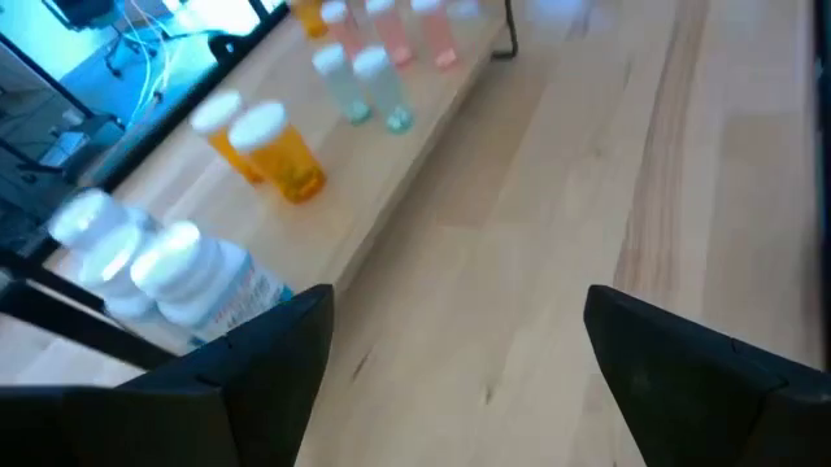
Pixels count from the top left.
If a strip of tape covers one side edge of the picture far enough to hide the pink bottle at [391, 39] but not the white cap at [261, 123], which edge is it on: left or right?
Right
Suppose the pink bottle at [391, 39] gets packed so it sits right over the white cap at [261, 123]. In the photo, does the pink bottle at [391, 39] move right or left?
Left
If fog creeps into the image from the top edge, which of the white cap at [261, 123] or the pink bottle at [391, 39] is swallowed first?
The pink bottle
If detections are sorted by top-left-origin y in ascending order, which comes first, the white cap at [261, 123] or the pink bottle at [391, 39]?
The pink bottle
